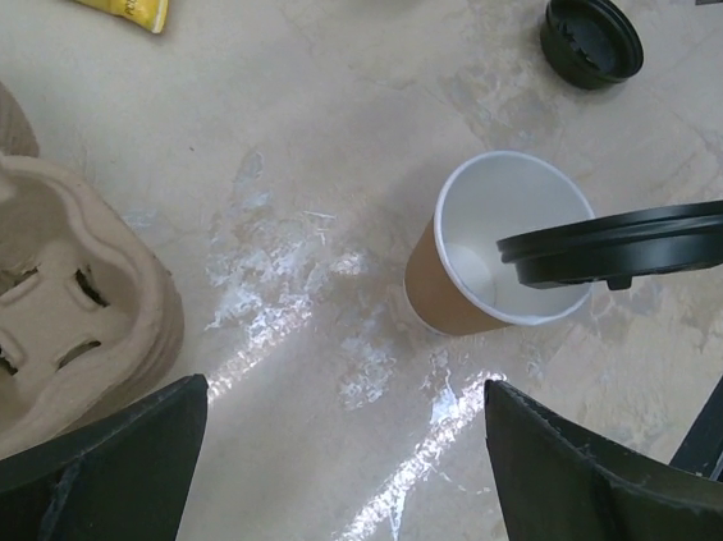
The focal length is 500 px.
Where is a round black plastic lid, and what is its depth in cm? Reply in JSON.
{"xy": [614, 250], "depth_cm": 15.4}
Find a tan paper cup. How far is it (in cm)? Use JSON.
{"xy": [504, 195], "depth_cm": 27.3}
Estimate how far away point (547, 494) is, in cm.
9.9
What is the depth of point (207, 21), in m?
0.330
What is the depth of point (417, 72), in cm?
36.2
